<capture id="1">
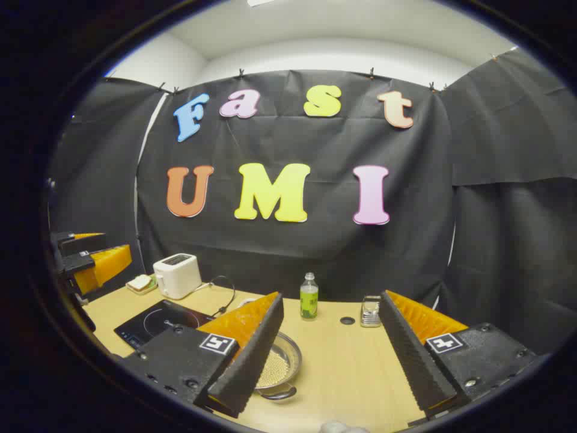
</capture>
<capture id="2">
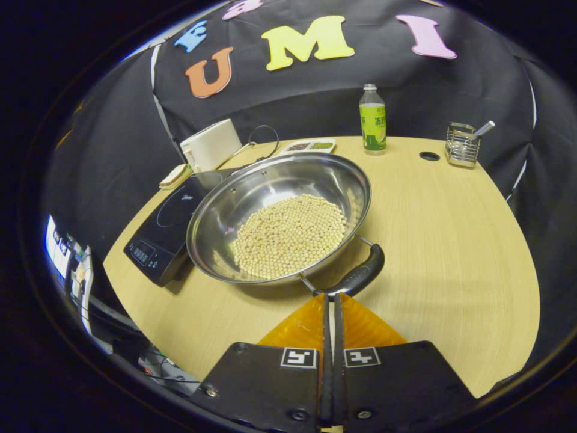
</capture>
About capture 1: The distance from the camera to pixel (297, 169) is 86.9 cm.
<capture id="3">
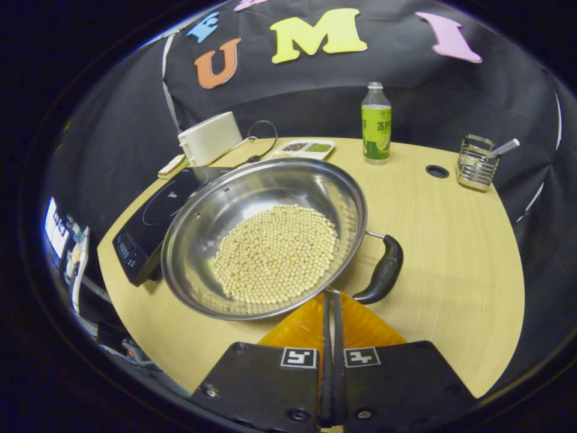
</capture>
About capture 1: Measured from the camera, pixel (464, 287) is 53.1 cm away.
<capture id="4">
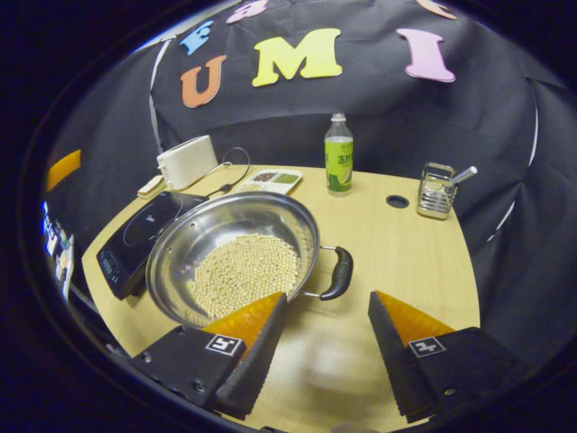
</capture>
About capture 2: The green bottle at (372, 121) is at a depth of 36.3 cm.
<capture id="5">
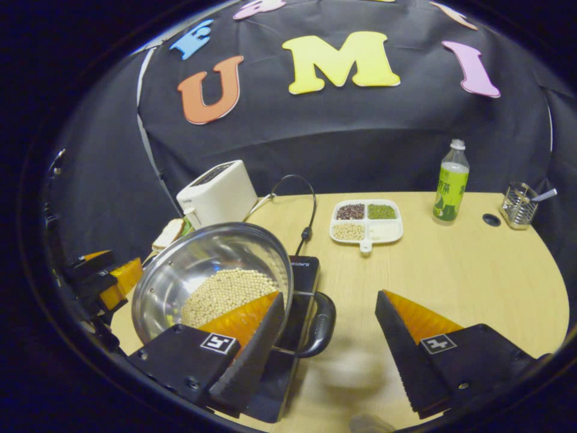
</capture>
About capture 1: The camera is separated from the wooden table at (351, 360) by 35.8 cm.
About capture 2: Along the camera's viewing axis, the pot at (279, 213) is 32.3 cm out.
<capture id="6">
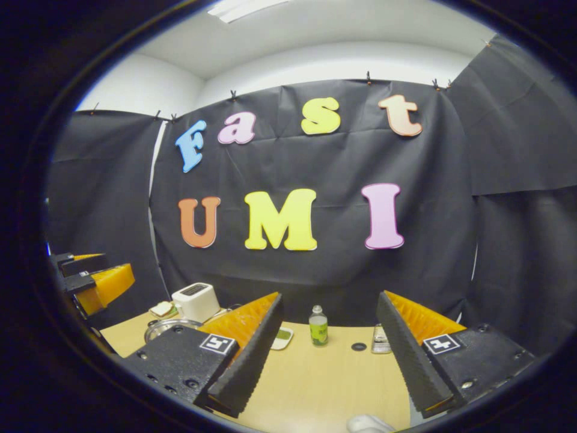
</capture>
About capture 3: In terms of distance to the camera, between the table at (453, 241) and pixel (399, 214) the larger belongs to pixel (399, 214).
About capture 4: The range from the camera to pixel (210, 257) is 31.1 cm.
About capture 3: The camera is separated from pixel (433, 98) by 35.6 cm.
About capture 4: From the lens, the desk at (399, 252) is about 27.1 cm away.
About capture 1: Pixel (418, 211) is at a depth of 75.3 cm.
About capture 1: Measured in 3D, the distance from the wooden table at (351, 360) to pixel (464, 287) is 65.6 cm.
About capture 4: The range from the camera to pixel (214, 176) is 67.1 cm.
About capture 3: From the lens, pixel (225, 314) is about 15.1 cm away.
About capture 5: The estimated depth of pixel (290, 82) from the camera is 45.8 cm.
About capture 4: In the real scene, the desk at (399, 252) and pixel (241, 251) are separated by 26.2 cm, point to point.
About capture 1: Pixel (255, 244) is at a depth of 87.5 cm.
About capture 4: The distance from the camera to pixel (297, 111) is 59.2 cm.
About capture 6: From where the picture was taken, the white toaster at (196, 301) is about 67.9 cm away.
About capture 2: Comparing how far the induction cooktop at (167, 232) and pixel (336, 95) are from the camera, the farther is pixel (336, 95).
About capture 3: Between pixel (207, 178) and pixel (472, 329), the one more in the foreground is pixel (472, 329).
